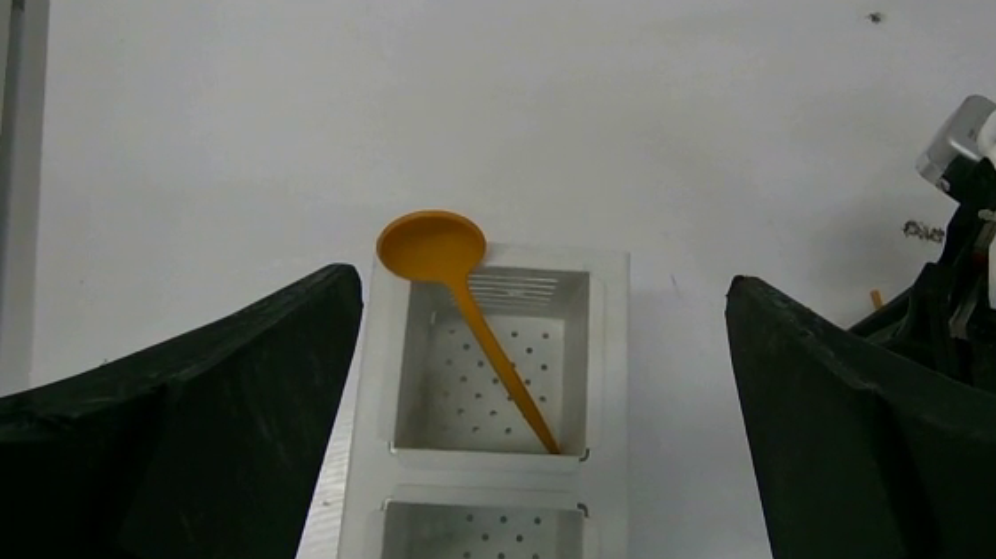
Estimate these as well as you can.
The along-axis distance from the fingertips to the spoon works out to 0.077 metres.
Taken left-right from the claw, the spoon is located 0.050 metres to the left.
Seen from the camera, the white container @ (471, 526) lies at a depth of 0.356 metres.
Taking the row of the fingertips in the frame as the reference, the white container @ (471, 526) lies below it.
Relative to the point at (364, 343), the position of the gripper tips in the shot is higher.
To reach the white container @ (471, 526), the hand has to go left.
